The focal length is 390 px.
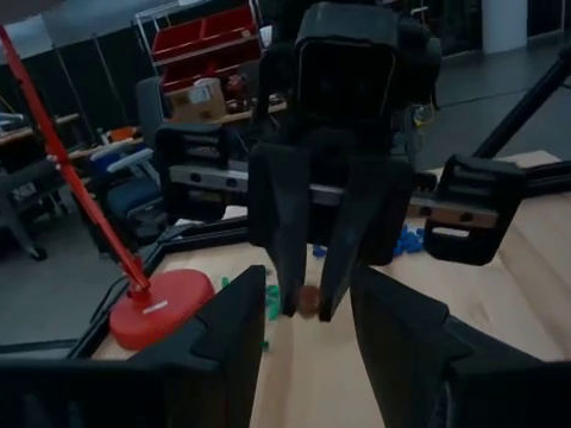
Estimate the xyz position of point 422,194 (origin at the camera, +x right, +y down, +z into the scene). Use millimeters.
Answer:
(71, -10, 201)

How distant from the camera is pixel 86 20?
4.205 metres

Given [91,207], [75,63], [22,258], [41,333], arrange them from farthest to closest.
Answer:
1. [75,63]
2. [22,258]
3. [41,333]
4. [91,207]

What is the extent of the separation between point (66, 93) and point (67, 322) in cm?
325.4

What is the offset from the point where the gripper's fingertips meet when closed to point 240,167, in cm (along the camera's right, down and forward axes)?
(-3.3, -4.6, 10.3)

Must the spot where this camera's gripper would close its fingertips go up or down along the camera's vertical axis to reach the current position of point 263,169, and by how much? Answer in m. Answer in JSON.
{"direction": "up", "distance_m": 0.041}

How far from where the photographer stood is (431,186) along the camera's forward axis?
0.201 meters

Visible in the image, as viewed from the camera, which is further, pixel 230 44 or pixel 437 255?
pixel 230 44

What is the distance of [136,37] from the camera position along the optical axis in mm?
4122

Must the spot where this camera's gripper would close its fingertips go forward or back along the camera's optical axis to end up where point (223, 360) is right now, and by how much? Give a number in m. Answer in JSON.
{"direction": "back", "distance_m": 0.053}

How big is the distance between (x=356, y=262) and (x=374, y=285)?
0.074 metres

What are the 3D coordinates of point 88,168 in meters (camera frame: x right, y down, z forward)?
(-1.452, -0.337, 2.808)

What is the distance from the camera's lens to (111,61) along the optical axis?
4253 millimetres

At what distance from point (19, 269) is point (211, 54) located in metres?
2.516

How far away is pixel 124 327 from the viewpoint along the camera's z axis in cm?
49.7

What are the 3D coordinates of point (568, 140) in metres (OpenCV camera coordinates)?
(2.017, -0.523, 2.753)

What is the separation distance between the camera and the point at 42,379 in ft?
0.109

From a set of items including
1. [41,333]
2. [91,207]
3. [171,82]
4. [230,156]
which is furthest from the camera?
[171,82]

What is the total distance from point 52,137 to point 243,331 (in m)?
0.573

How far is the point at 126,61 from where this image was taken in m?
4.237

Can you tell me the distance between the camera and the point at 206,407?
46mm

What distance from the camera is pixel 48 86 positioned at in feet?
14.311

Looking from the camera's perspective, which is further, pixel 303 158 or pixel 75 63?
pixel 75 63

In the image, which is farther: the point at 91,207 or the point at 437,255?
the point at 91,207

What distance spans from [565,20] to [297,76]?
21.124 ft

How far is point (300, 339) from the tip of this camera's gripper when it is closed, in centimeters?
34.6

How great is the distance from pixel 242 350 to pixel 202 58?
3.975 m
